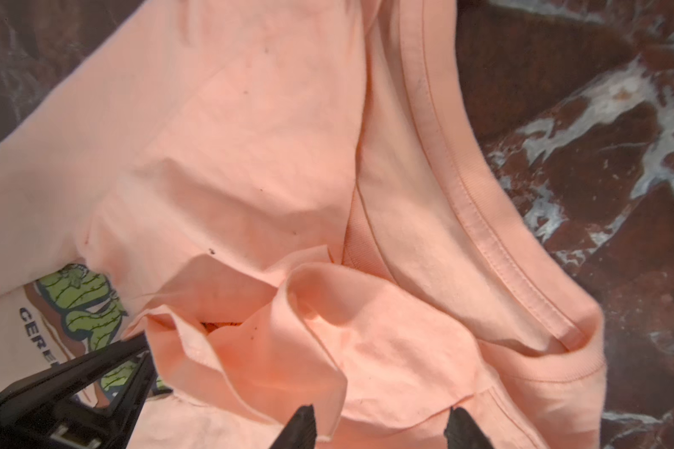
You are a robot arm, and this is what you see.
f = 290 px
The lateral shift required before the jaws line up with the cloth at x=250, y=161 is 72mm to the left.
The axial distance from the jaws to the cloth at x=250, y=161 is 113mm.
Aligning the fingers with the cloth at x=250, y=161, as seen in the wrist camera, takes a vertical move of 58mm up.
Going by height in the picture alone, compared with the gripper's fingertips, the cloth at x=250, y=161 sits higher.
